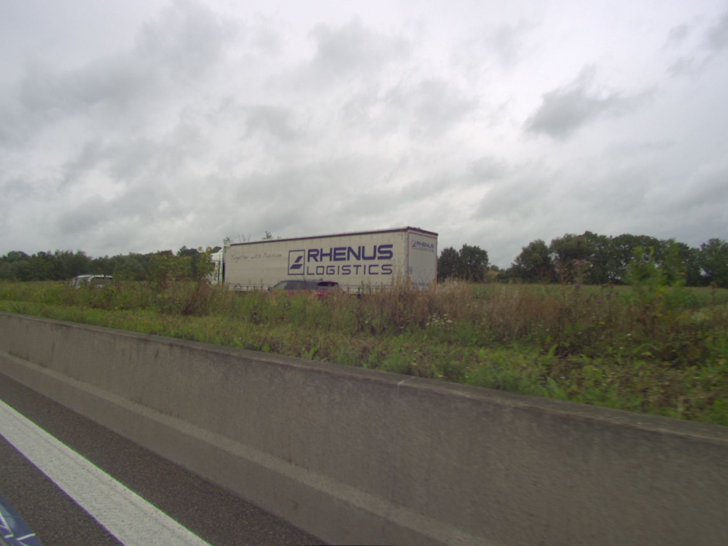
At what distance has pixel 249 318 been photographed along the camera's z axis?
635 centimetres

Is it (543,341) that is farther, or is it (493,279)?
(493,279)

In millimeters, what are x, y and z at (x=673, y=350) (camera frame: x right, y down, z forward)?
(2163, 525, 3258)

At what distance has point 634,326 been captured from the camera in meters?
3.30

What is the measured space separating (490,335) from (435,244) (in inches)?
575

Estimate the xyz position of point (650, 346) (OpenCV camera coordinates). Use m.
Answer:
(2.09, 0.53, 3.39)

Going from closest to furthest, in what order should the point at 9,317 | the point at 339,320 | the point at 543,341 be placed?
the point at 543,341, the point at 339,320, the point at 9,317

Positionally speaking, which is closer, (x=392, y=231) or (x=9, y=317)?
(x=9, y=317)

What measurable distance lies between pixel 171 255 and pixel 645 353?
8011mm

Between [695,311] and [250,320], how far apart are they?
4.90m

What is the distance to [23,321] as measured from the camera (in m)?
6.79

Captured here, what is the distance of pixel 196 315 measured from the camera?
6.92m

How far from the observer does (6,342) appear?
23.5ft

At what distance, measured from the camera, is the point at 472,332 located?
424cm

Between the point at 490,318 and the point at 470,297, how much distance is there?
485 mm

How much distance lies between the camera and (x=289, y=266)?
2413 cm

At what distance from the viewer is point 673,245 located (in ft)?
11.0

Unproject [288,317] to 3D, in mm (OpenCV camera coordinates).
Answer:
(-1018, 577, 6038)

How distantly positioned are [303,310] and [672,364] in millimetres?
3999

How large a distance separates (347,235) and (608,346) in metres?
18.6

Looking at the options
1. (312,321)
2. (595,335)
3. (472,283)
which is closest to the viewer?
(595,335)

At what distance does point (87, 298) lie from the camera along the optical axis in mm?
10129
